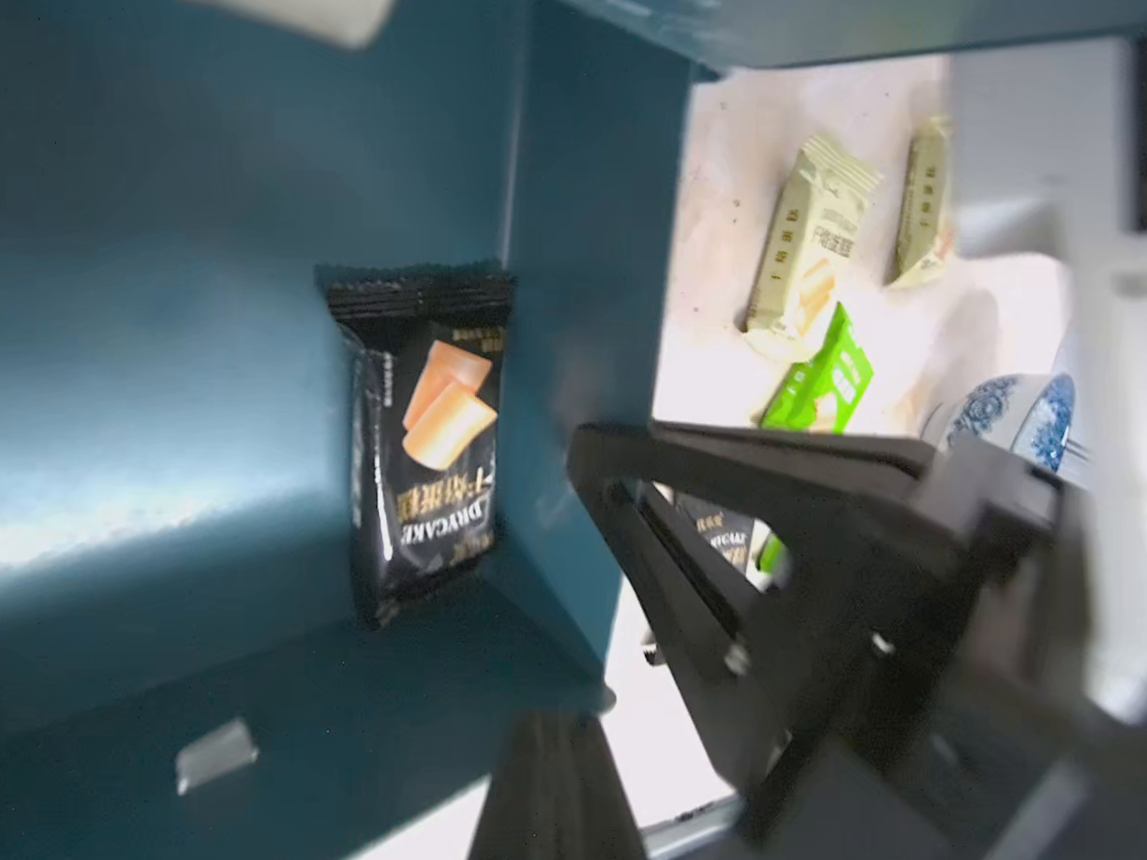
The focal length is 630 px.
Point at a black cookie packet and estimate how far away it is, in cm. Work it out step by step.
Pixel: (423, 323)
Edge pixels: (418, 270), (447, 582)
Size in the image = √((447 − 418)² + (582 − 270)²) = 313 px
True size ≈ 8.7 cm
Depth = focal length × true size ÷ size in the image = 630 × 8.7 ÷ 313 = 17.5 cm
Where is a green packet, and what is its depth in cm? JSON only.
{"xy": [814, 404], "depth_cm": 29.7}
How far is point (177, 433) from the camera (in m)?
0.145
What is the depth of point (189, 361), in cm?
14.3
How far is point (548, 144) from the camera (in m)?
0.171
